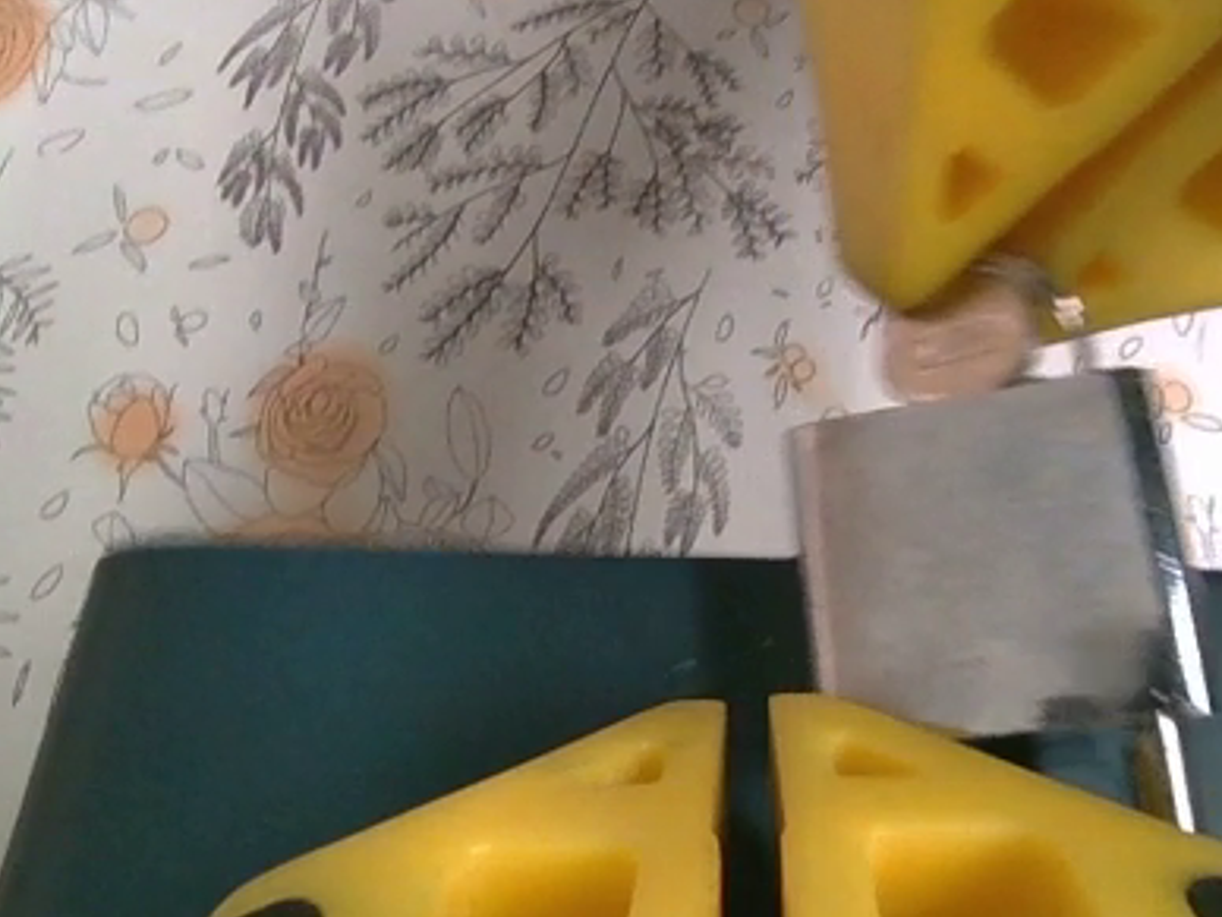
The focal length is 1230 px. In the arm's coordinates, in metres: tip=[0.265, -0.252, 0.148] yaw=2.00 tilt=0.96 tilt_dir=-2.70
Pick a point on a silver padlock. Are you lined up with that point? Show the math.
Silver padlock: at (971, 543)
Spot straight below the gripper: (771, 888)
Offset right in the image ≈ 0.017 m
Offset up in the image ≈ 0.013 m
Image right, in the arm's axes = (cos(yaw), sin(yaw)) = (cos(2.00), sin(2.00)) = (-0.416, 0.909)
Image up, in the arm's axes = (-sin(yaw), cos(yaw)) = (-0.909, -0.416)
Move = offset right × image right + offset up × image up = 0.017 × (-0.416, 0.909) + 0.013 × (-0.909, -0.416) = (-0.019, 0.010) m
New position = tip + move = (0.265, -0.252) + (-0.019, 0.010) = (0.246, -0.242) m
Length of the move = √((-0.019)² + 0.010²) = 0.021 m
Lined up (within 0.02 m)? 0.021 ≥ 0.02, so no
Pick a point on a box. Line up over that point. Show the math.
Box: at (404, 653)
Spot straight below the gripper: (771, 888)
Offset right in the image ≈ -0.029 m
Offset up in the image ≈ 0.010 m
Image right, in the arm's axes = (cos(yaw), sin(yaw)) = (cos(2.00), sin(2.00)) = (-0.416, 0.909)
Image up, in the arm's axes = (-sin(yaw), cos(yaw)) = (-0.909, -0.416)
Move = offset right × image right + offset up × image up = -0.029 × (-0.416, 0.909) + 0.010 × (-0.909, -0.416) = (0.003, -0.031) m
New position = tip + move = (0.265, -0.252) + (0.003, -0.031) = (0.268, -0.283) m
Length of the move = √(0.003² + (-0.031)²) = 0.031 m
Lined up already (within 0.02 m)? 0.031 ≥ 0.02, so no
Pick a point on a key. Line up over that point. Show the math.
Key: at (949, 345)
Spot straight below the gripper: (771, 888)
Offset right in the image ≈ 0.018 m
Offset up in the image ≈ 0.032 m
Image right, in the arm's axes = (cos(yaw), sin(yaw)) = (cos(2.00), sin(2.00)) = (-0.416, 0.909)
Image up, in the arm's axes = (-sin(yaw), cos(yaw)) = (-0.909, -0.416)
Move = offset right × image right + offset up × image up = 0.018 × (-0.416, 0.909) + 0.032 × (-0.909, -0.416) = (-0.037, 0.003) m
New position = tip + move = (0.265, -0.252) + (-0.037, 0.003) = (0.228, -0.249) m
Length of the move = √((-0.037)² + 0.003²) = 0.037 m
Lined up already (within 0.02 m)? 0.037 ≥ 0.02, so no
